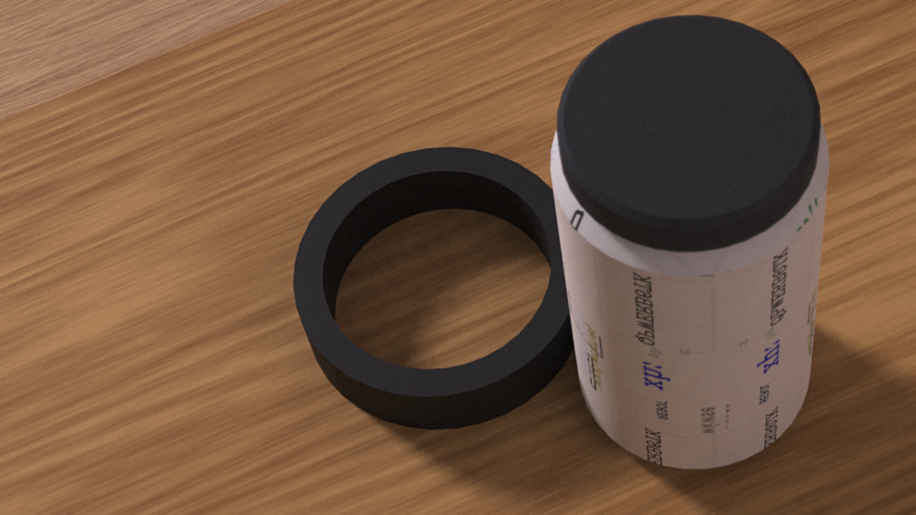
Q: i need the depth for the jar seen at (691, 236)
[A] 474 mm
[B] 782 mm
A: A
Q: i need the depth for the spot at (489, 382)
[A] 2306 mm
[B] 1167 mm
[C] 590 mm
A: C
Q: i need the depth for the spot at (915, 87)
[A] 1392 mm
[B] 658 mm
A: B
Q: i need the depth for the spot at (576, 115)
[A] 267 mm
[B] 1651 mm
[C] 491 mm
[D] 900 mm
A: C
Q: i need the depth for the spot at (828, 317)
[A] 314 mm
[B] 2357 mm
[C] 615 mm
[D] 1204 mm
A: C
